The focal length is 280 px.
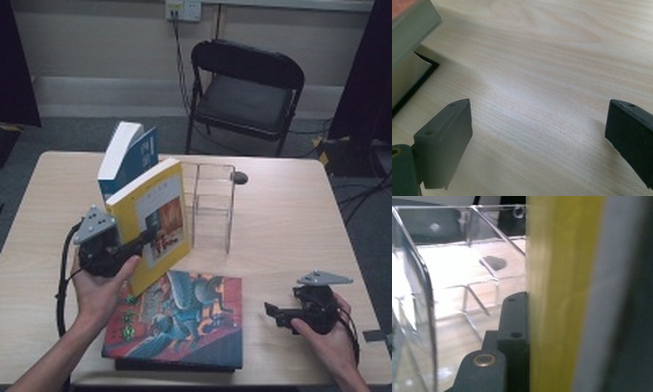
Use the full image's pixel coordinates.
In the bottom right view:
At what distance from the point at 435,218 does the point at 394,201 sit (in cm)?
97.8

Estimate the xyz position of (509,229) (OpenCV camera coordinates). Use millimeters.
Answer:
(-16, -78, 340)

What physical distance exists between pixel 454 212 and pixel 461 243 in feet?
0.12

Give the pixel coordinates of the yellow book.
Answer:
(557,298)

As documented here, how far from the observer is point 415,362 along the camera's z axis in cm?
29.5

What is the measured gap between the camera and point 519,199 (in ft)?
4.89

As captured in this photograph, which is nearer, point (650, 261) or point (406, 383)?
point (650, 261)

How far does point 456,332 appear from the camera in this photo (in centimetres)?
34.4

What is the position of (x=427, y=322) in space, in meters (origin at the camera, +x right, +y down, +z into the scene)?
(-0.070, 0.021, 0.208)

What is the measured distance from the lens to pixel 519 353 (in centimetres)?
8.4

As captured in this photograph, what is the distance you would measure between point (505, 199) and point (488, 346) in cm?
157.9

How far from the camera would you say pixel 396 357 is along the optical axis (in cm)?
28.8

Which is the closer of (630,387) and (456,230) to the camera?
(630,387)

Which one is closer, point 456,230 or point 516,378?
point 516,378

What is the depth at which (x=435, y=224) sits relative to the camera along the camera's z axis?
0.944ft

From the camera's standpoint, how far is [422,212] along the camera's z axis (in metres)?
0.27

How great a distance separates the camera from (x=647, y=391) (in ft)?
0.17

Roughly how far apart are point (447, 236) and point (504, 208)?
7.2 centimetres
